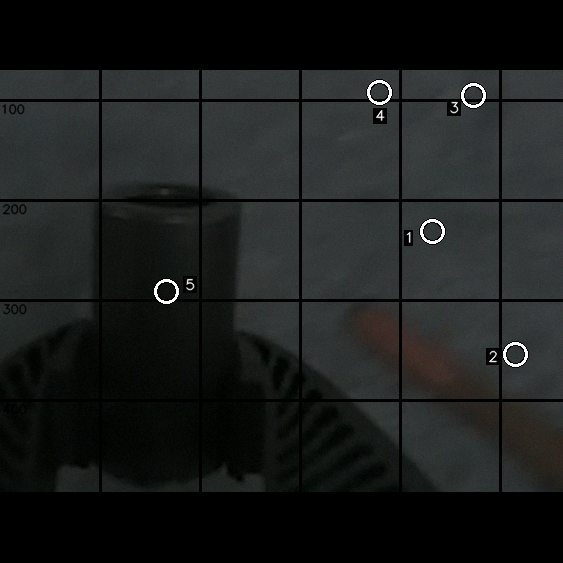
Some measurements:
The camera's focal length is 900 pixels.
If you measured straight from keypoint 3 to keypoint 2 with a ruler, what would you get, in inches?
roughly 3.0 inches
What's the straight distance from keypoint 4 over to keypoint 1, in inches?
roughly 1.9 inches
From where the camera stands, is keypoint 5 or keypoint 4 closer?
keypoint 5
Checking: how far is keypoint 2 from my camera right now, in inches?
roughly 8.6 inches
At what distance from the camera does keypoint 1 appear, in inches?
roughly 9.3 inches
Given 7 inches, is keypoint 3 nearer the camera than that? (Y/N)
N
